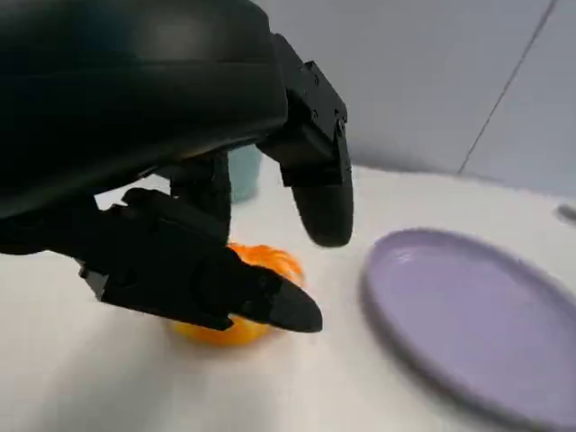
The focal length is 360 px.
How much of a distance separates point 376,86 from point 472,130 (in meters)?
0.163

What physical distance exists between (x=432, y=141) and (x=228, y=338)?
17.07 inches

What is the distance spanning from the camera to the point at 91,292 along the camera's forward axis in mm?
241

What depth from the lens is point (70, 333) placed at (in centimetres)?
21.4

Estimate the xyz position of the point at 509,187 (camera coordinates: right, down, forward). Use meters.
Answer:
(0.330, -0.046, 0.535)

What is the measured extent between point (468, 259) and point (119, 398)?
12.20 inches

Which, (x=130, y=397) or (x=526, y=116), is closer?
(x=130, y=397)

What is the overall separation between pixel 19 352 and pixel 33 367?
1.5 centimetres

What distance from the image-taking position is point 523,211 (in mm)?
474

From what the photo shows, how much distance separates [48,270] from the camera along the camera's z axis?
249 mm

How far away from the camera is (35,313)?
22.0cm

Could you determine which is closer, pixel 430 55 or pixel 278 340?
pixel 278 340

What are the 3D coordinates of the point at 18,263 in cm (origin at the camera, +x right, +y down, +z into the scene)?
(-19.5, 3.3, 24.9)

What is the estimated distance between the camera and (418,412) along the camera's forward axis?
211 millimetres

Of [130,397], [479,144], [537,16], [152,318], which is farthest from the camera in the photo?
[479,144]

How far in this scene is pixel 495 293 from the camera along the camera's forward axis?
0.310 metres

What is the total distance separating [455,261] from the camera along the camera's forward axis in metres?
0.337
